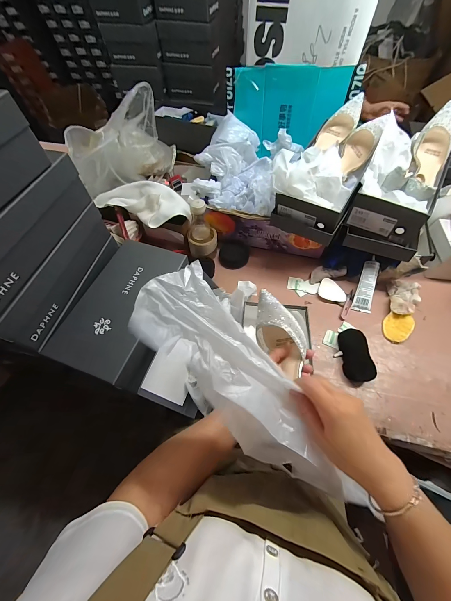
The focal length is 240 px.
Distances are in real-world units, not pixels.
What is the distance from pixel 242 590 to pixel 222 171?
79.7cm

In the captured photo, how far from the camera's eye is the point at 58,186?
408 millimetres

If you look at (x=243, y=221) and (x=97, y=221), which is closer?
(x=97, y=221)

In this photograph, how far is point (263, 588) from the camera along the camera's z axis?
7.99 inches

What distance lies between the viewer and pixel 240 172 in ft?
2.395

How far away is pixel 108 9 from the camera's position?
2.441 feet

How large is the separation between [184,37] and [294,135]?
507 millimetres

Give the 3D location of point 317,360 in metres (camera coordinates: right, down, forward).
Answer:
(0.235, 0.153, 0.609)

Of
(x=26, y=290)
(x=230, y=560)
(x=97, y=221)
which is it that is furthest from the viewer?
(x=97, y=221)

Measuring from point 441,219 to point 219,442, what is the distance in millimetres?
834

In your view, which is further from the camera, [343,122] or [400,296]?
[400,296]

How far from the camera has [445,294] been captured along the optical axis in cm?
69.3

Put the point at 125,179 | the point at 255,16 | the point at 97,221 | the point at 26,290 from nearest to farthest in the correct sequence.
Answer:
1. the point at 26,290
2. the point at 97,221
3. the point at 255,16
4. the point at 125,179

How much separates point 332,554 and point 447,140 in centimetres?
84.1

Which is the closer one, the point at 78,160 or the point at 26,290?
the point at 26,290

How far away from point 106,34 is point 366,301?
1196mm

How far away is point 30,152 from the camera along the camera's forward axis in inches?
13.80

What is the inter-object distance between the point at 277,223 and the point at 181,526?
625mm

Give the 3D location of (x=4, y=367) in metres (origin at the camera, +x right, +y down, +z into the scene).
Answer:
(-1.012, 0.309, 1.097)

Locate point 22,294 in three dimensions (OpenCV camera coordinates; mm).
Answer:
(-329, -10, 388)

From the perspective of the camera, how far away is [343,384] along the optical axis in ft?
1.901

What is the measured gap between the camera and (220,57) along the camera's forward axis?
845mm

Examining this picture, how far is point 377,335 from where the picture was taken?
2.111 ft
